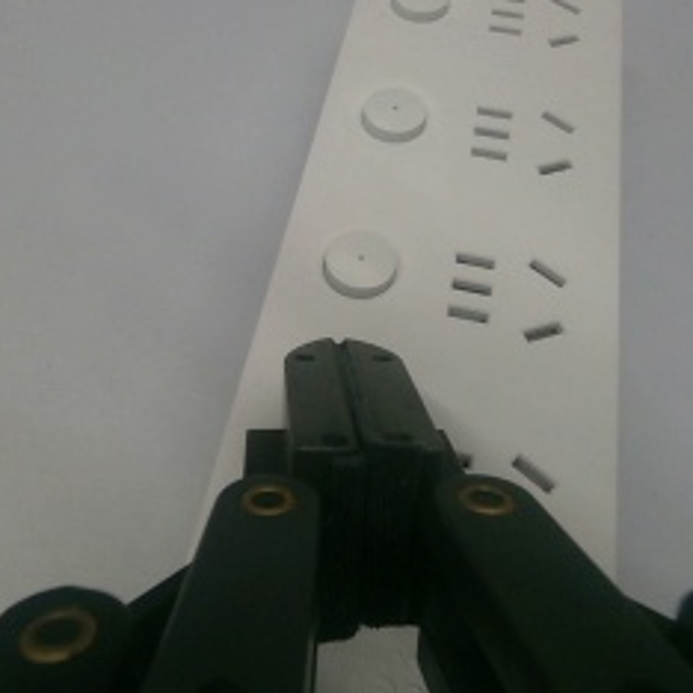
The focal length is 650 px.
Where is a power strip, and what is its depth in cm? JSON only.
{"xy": [448, 262], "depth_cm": 13.4}
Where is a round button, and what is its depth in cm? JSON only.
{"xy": [359, 259], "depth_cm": 13.3}
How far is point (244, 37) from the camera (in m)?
0.214
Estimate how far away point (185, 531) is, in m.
0.140
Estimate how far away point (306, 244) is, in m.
0.138
